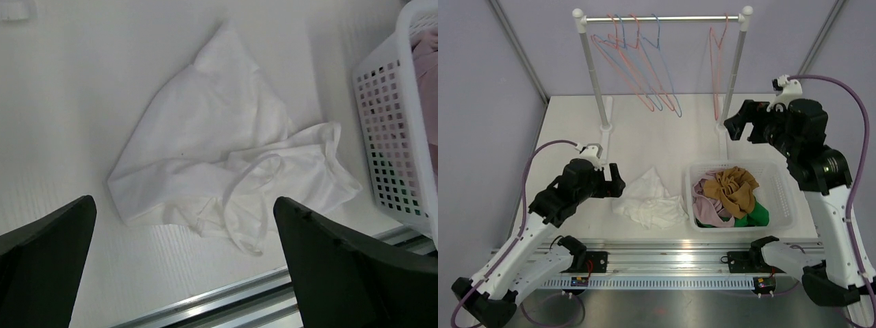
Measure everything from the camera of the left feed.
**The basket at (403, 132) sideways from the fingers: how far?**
right 220 mm

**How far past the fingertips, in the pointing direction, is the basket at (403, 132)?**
150 mm

